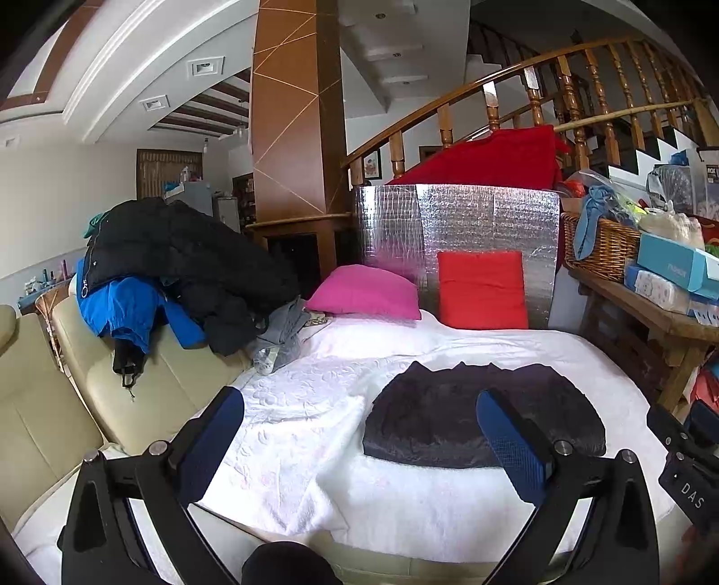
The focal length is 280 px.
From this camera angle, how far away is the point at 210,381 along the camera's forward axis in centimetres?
69.3

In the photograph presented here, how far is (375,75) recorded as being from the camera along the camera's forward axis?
2848 millimetres

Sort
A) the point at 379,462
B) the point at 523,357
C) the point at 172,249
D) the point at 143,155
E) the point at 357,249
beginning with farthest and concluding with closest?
the point at 143,155 > the point at 357,249 > the point at 523,357 > the point at 172,249 > the point at 379,462

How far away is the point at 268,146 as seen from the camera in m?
1.08

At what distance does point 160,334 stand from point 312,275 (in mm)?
745

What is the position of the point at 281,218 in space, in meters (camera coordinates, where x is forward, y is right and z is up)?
(1.178, -0.345, 0.412)

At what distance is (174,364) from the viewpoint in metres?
0.61

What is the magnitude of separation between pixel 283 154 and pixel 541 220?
1206 millimetres

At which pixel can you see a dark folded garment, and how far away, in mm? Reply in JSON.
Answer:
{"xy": [449, 414], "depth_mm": 490}

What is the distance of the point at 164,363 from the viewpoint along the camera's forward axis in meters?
0.59

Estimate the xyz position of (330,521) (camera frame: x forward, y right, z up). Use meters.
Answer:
(0.346, -0.044, -0.342)

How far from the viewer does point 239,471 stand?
0.45 m

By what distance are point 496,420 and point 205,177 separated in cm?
542.2

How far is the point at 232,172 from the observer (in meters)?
4.43

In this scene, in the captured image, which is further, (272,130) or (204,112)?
(204,112)

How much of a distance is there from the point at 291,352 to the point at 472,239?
927 millimetres

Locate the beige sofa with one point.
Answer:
[67, 382]

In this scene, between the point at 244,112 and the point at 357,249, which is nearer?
the point at 357,249

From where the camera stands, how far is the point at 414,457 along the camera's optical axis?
16.92 inches

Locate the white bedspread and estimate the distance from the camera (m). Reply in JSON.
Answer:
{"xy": [341, 369], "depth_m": 0.817}
